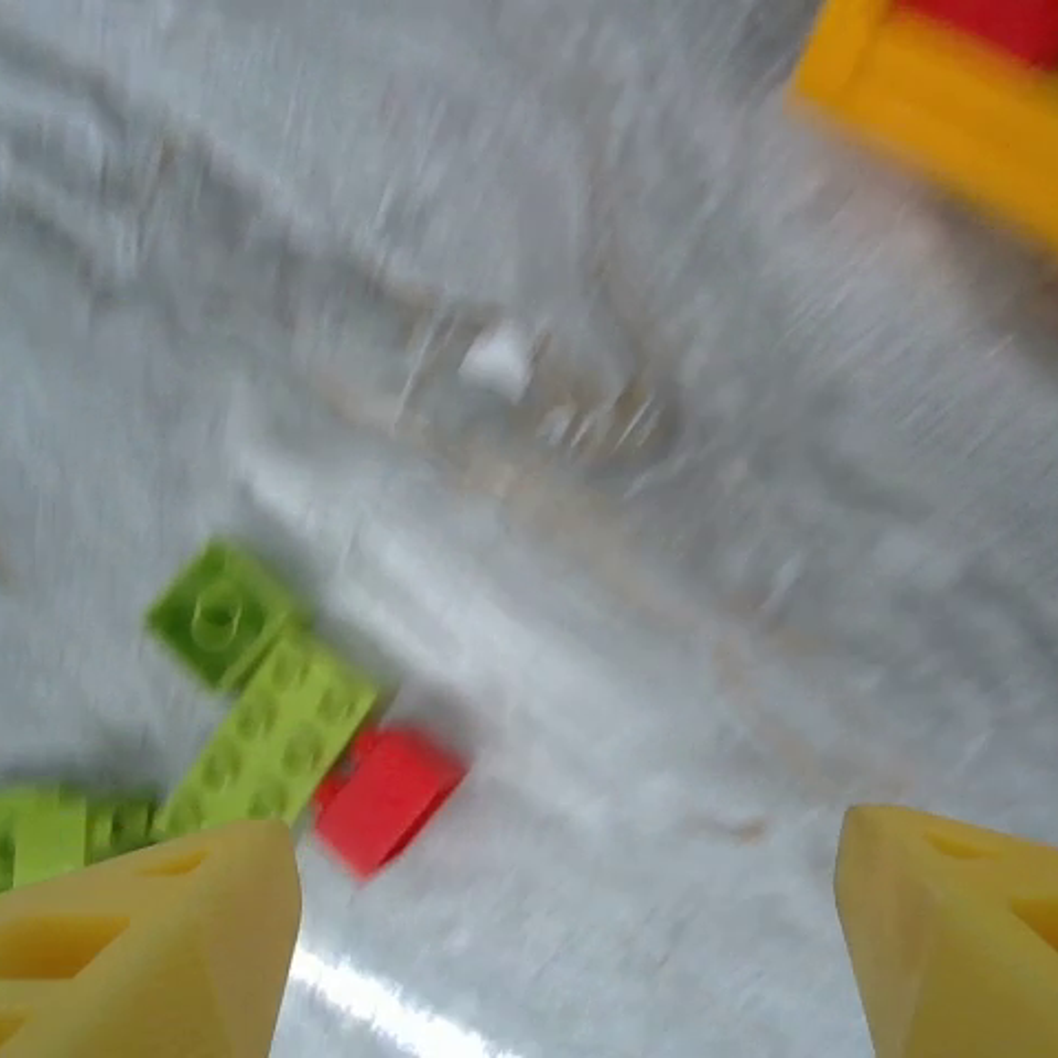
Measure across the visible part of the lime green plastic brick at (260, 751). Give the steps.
Real span ~ 3.1 cm
Endpoints: (220, 723), (313, 787)
Span in pixels = sqrt((313 - 220)**2 + (787 - 723)**2) = 113 px
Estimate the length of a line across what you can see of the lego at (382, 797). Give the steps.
Real span ~ 2.2 cm
Endpoints: (351, 771), (419, 827)
Span in pixels = sqrt((419 - 351)**2 + (827 - 771)**2) = 88 px
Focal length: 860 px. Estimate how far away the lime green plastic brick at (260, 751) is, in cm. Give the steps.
Distance from the camera = focal length * real span / span in pixels = 860 * 3.1 / 113 = 23.6 cm
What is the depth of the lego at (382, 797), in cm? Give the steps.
Distance from the camera = focal length * real span / span in pixels = 860 * 2.2 / 88 = 21.5 cm
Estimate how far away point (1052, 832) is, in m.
0.22
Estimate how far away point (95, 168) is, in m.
0.29
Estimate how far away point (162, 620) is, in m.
0.23
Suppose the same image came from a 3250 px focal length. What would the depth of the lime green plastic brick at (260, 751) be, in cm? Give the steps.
Distance from the camera = focal length * real span / span in pixels = 3250 * 3.1 / 113 = 89.2 cm
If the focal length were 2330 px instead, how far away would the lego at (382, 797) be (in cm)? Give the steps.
Distance from the camera = focal length * real span / span in pixels = 2330 * 2.2 / 88 = 58.2 cm
